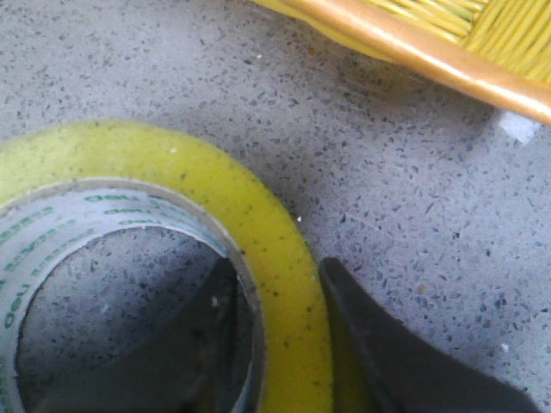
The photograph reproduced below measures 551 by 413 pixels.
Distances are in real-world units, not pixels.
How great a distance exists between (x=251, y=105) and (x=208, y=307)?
9.4 centimetres

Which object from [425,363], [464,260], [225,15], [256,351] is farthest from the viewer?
[225,15]

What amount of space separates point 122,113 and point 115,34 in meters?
0.034

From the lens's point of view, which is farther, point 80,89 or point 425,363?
point 80,89

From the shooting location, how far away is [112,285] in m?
0.139

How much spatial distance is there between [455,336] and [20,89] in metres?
0.178

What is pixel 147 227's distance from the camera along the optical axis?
14.4cm

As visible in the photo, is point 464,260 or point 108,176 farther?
point 464,260

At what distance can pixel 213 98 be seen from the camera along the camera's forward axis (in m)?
0.162

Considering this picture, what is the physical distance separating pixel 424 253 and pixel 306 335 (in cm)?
7.4

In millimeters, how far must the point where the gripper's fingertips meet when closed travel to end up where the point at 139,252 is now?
54

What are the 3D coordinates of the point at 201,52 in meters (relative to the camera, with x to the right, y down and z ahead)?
(-0.030, -0.054, 0.169)

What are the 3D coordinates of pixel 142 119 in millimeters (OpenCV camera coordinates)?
(-50, -26, 159)

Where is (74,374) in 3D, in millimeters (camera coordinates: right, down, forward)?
(-62, 57, 132)

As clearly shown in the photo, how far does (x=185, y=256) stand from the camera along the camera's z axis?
0.468ft

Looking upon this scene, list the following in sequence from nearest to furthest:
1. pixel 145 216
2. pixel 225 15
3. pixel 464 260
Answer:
1. pixel 145 216
2. pixel 464 260
3. pixel 225 15

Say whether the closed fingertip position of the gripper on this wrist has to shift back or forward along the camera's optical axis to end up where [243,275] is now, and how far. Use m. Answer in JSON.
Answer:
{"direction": "back", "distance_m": 0.020}

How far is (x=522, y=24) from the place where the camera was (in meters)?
0.147

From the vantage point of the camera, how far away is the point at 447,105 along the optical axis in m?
0.165

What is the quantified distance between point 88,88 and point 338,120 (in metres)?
0.096

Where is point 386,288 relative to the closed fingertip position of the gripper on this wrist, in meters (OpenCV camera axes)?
(0.038, 0.001, 0.029)

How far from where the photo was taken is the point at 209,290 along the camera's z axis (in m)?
0.093

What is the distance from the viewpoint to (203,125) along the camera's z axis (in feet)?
0.520

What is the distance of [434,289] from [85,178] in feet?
0.378

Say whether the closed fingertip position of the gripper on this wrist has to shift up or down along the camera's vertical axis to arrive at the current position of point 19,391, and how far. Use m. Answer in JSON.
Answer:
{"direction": "down", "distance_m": 0.027}

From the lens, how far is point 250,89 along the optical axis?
0.163m
